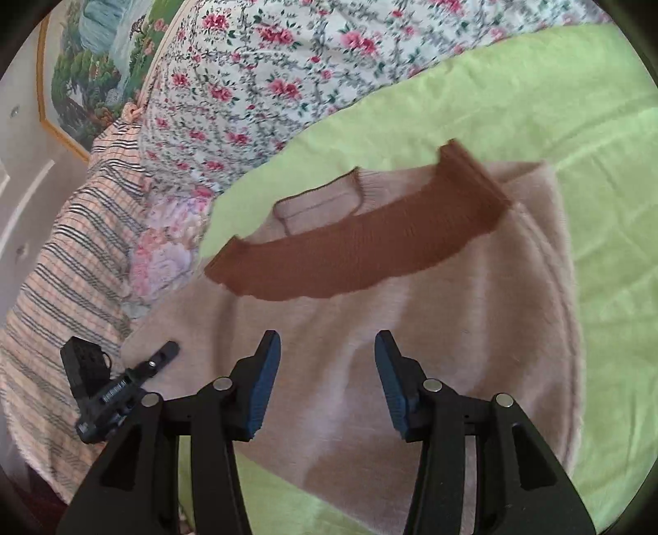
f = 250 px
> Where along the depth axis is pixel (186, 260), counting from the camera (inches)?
23.8
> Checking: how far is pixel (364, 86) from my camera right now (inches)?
11.5
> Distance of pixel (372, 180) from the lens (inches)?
10.0
